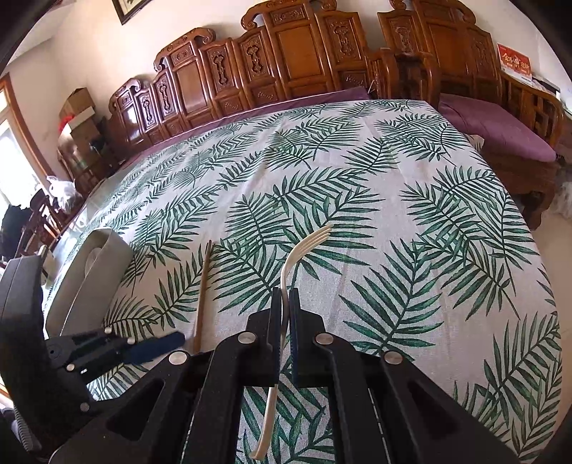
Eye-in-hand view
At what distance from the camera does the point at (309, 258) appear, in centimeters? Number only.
19.3

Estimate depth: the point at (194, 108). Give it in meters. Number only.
1.141

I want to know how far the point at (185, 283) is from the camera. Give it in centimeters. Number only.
21.5

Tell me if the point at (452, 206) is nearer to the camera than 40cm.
yes

